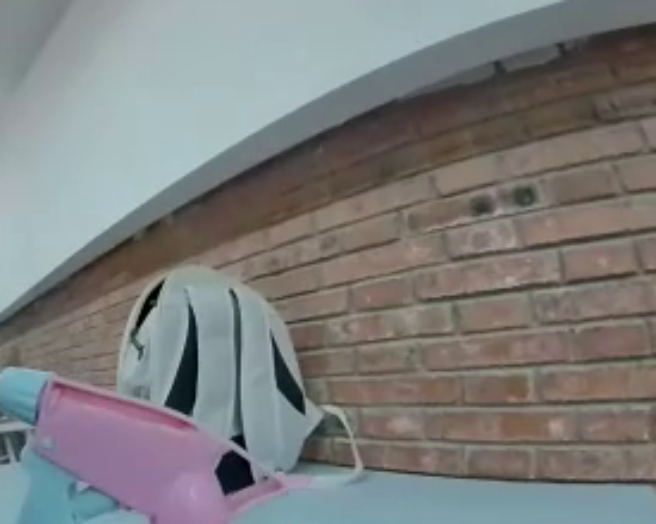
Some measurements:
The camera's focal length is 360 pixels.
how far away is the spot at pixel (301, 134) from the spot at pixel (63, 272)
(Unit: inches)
roughly 44.0 in

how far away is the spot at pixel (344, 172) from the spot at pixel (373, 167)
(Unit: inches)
roughly 2.4 in

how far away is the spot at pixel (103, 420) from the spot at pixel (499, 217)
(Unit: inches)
roughly 26.1 in

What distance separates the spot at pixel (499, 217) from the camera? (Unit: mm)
632 mm or so.

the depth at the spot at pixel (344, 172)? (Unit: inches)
I'd estimate 30.8 in.

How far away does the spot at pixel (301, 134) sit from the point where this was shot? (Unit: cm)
It's 76.9 cm away.

